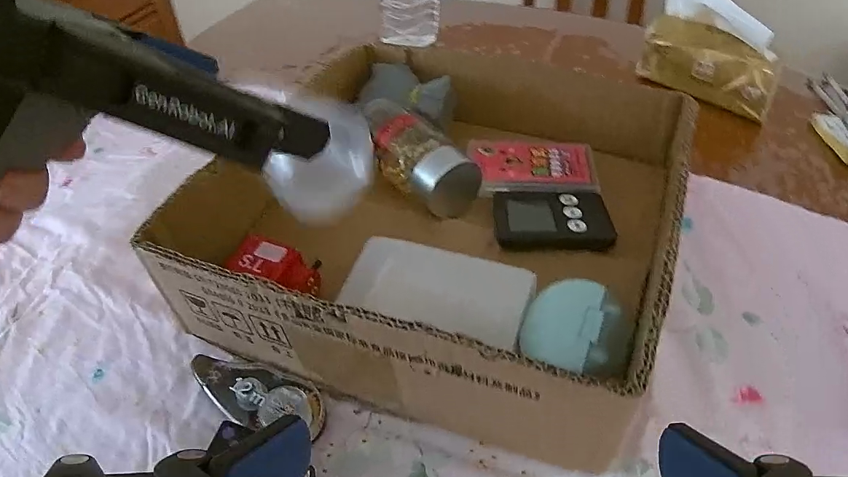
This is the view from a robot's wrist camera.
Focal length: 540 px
Question: Determine whether the black timer @ column 527, row 221 or the cardboard box @ column 405, row 368 is closer to the camera.
Answer: Looks like the cardboard box.

